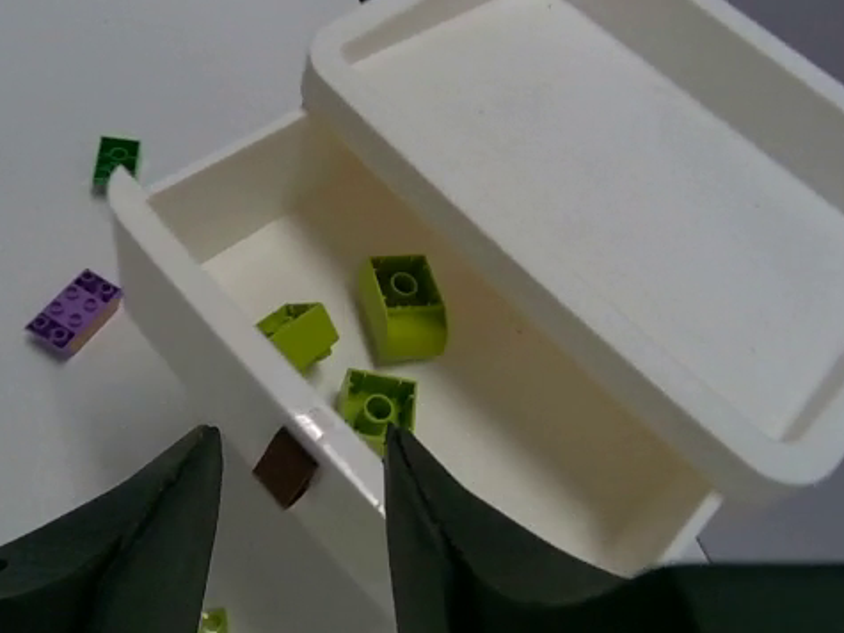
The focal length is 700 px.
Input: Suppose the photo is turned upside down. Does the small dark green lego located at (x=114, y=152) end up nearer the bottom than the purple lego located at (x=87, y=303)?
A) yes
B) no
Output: A
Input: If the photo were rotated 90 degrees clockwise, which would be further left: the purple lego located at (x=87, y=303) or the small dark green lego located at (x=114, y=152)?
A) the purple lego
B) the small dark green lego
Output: A
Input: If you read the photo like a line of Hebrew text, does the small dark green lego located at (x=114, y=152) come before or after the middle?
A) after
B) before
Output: A
